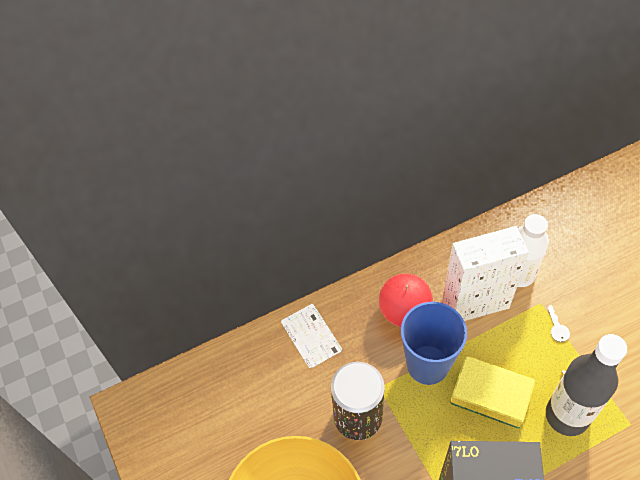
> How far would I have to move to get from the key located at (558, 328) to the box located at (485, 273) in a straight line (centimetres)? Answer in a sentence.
As the crow flies, the key located at (558, 328) to the box located at (485, 273) is 18.0 centimeters.
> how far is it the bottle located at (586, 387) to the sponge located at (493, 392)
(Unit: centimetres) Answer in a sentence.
The Euclidean distance from the bottle located at (586, 387) to the sponge located at (493, 392) measures 15.7 centimeters.
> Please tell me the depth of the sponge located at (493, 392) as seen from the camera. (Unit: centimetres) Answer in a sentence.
The z-distance from the camera to the sponge located at (493, 392) is 109.8 centimeters.
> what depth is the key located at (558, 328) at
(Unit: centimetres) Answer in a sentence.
The key located at (558, 328) is at a depth of 116.9 centimeters.
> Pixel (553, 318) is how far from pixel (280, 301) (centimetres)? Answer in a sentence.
The estimated distance from pixel (553, 318) to pixel (280, 301) is 78.2 centimeters.
